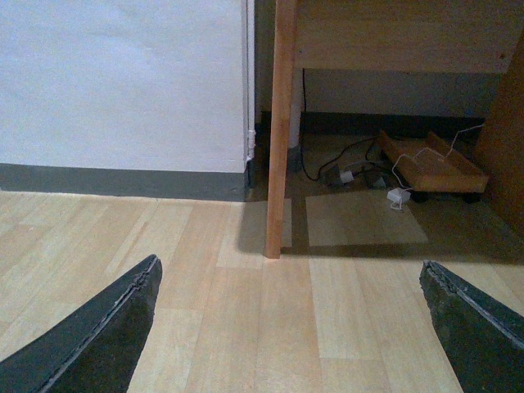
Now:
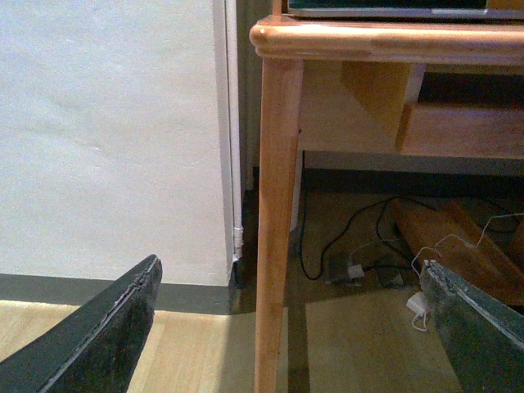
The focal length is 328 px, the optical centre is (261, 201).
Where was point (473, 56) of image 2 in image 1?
moved
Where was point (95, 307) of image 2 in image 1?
on the gripper
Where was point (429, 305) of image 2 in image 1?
on the gripper
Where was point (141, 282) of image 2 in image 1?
on the gripper
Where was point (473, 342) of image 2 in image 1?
on the gripper
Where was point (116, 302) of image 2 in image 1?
on the gripper
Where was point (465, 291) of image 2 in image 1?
on the gripper
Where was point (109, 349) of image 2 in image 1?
on the gripper
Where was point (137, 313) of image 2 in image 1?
on the gripper
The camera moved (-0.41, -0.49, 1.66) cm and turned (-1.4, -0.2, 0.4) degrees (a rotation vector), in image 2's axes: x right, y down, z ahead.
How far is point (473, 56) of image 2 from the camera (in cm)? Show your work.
Match in image 1: it moved, so can't triangulate
Estimated depth ≈ 25.6 cm
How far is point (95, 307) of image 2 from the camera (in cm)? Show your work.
Match in image 1: it moves with the camera, so can't triangulate
Estimated depth ≈ 7.4 cm
